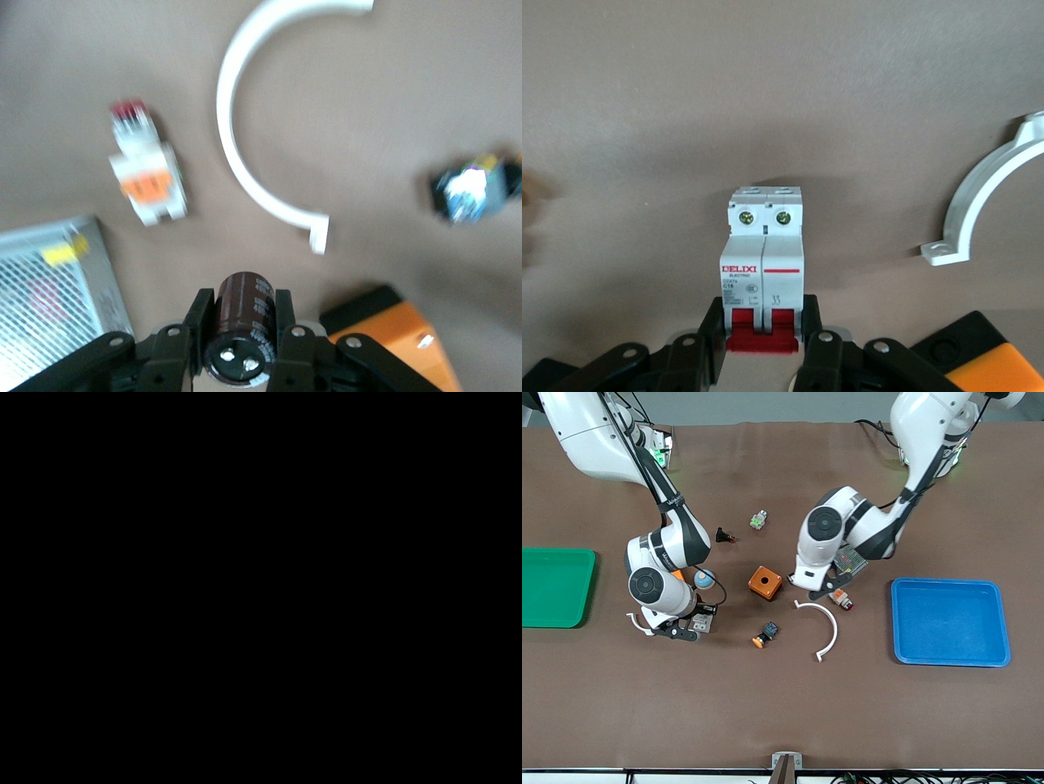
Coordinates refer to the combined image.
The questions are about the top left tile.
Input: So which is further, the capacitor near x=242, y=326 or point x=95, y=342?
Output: The capacitor near x=242, y=326 is farther.
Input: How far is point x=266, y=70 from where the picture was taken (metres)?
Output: It's 0.224 metres away.
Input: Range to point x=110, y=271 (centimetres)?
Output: The camera is 25.1 centimetres from point x=110, y=271.
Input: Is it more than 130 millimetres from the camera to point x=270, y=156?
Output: yes
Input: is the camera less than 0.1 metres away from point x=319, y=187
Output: no
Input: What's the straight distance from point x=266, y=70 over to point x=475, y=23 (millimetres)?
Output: Straight line: 150 millimetres.
